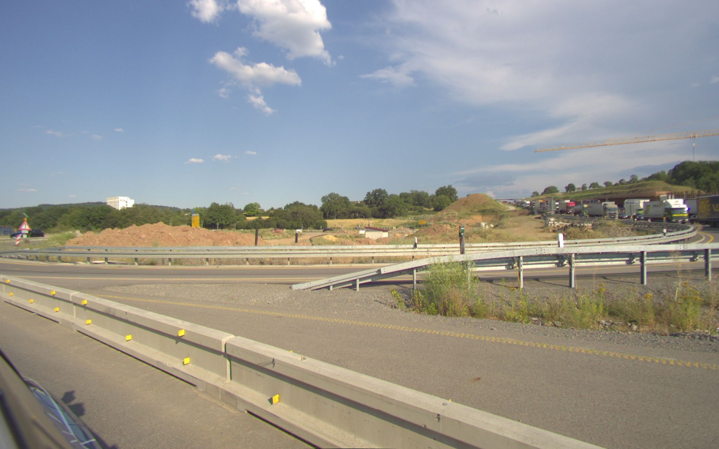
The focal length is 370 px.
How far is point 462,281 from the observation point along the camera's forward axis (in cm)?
802

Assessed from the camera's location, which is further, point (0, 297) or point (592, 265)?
point (592, 265)

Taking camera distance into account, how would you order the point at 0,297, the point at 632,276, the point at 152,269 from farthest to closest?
the point at 152,269 → the point at 632,276 → the point at 0,297

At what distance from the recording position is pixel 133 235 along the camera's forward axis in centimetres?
4925

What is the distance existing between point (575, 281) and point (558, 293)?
34.7 inches

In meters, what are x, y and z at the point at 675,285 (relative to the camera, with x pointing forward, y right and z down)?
(9.35, 8.04, 1.51)

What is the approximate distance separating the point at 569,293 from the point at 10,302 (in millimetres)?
11896

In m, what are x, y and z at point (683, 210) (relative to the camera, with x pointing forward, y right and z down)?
(57.80, 51.06, -1.85)

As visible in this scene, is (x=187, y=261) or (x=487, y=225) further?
(x=487, y=225)

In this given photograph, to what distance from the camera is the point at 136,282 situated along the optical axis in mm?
11045

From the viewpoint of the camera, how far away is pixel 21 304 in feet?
22.3

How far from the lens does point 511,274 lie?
11.8 meters

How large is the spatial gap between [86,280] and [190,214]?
71462 millimetres

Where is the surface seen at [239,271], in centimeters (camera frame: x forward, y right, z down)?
(1551, -475, 194)

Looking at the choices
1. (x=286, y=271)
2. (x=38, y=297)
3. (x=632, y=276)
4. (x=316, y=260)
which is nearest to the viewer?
(x=38, y=297)

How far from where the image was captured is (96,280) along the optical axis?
39.5 ft

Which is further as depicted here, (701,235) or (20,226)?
(20,226)

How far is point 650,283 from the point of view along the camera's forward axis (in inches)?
376

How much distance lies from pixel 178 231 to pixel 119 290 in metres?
53.1

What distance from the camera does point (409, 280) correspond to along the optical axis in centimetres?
1084

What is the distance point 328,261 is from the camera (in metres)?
19.5

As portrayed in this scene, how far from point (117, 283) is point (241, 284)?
3.69 m

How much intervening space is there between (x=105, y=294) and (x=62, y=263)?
16.3 m
